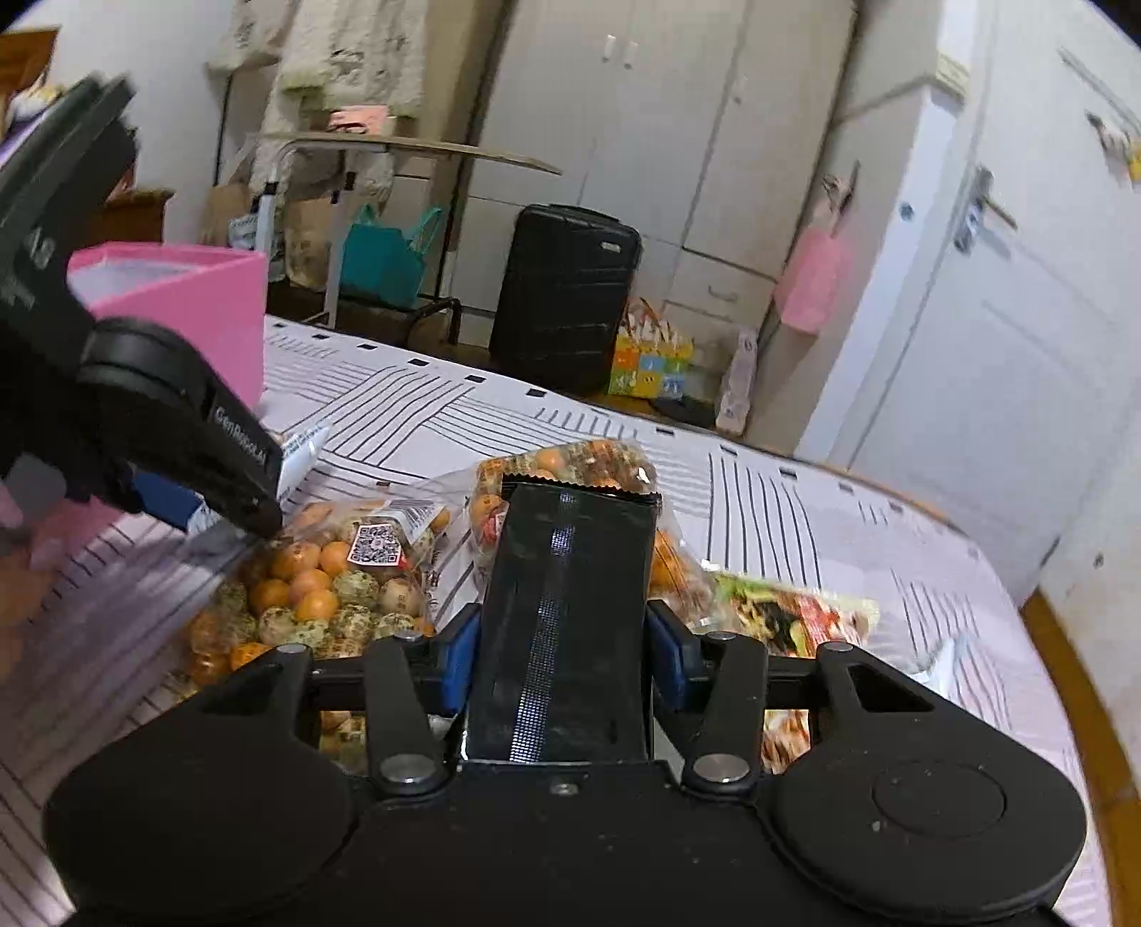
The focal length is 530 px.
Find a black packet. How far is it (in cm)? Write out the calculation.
Pixel: (571, 592)
Opposite edges: (480, 620), (643, 629)
Span in the image = sqrt((643 - 480)^2 + (629 - 620)^2) = 163 px
Physical span: about 4.0 cm
Distance = focal length * physical span / span in the image = 530 * 4.0 / 163 = 13.0 cm
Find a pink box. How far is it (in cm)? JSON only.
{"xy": [193, 314], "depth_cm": 21.8}
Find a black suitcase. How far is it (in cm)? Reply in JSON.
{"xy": [564, 300], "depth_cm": 145.6}
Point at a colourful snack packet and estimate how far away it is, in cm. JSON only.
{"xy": [799, 614], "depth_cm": 19.7}
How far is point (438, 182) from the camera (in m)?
1.52
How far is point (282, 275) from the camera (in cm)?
144.4
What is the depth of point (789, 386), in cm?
133.1
